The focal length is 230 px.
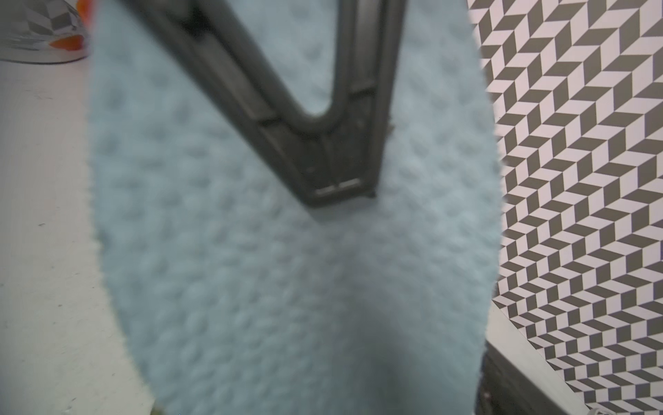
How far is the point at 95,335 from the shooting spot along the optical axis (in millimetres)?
177

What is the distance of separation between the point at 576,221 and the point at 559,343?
234 millimetres

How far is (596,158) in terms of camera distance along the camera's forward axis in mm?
308

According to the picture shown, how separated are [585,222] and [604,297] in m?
0.126

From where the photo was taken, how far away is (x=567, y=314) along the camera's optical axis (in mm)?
403

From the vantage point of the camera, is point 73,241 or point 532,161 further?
point 532,161

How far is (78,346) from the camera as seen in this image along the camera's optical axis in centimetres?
17.0

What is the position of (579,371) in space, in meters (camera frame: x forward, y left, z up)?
(0.426, -0.443, -0.272)

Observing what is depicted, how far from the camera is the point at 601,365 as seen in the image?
1.317 ft

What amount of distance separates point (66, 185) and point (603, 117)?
59.9cm

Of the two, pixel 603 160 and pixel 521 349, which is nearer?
pixel 603 160

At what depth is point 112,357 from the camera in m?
0.176

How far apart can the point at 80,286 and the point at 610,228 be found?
2.012ft

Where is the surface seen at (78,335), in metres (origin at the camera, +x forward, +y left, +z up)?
(0.173, 0.195, -0.085)

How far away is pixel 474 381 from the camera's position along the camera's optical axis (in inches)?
2.44

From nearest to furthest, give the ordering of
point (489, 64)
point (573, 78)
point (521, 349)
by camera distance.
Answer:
point (573, 78) → point (489, 64) → point (521, 349)

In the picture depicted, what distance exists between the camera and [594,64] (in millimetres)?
274
